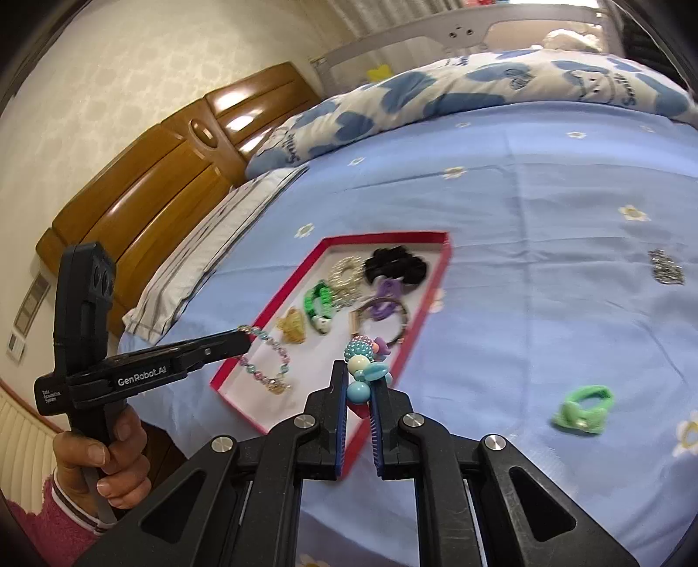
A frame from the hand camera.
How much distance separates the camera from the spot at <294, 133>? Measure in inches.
35.9in
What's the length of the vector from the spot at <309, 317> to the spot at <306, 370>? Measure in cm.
8.1cm
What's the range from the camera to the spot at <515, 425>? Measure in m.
0.160m
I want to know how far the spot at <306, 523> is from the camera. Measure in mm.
161mm
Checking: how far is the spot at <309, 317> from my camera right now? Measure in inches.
13.7in
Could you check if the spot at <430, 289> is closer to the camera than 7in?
no
